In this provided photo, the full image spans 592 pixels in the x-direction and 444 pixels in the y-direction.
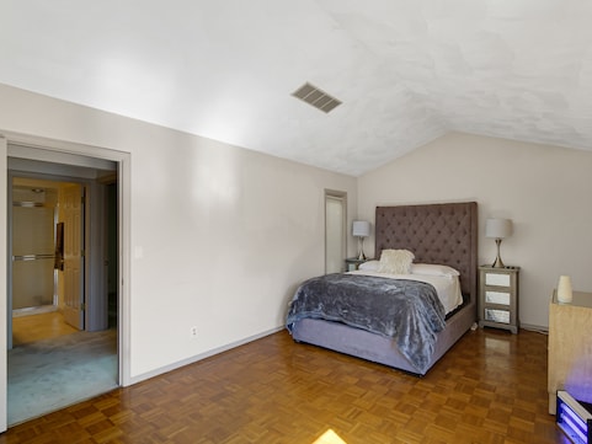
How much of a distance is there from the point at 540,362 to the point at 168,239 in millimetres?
3985

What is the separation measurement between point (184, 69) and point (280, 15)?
871mm

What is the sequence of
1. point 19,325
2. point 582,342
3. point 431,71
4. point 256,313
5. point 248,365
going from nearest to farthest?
point 582,342
point 431,71
point 248,365
point 256,313
point 19,325

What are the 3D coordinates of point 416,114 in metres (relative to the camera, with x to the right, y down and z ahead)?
(1.54, -1.36, 4.12)

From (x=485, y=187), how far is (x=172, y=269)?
4.23m

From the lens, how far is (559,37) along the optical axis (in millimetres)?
1786

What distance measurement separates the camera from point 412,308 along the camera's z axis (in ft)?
10.3

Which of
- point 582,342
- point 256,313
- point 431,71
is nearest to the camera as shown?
point 582,342

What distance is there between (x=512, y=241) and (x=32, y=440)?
531 cm

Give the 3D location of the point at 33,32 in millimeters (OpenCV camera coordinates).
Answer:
(-1579, -1153, 2202)

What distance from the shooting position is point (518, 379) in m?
2.91

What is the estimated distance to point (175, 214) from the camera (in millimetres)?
3457

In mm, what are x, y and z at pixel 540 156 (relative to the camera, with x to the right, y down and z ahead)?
(3266, -870, 4172)

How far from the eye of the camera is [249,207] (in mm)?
4191

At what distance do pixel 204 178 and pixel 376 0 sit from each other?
240cm

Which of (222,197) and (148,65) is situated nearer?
(148,65)

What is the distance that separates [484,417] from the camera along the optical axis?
91.8 inches

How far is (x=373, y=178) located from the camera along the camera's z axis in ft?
19.0

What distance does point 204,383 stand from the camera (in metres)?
3.13

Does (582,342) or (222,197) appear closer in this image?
(582,342)

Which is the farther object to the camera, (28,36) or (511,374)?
(511,374)

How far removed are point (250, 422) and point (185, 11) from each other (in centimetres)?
281

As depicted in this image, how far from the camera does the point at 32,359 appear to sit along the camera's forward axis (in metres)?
3.85
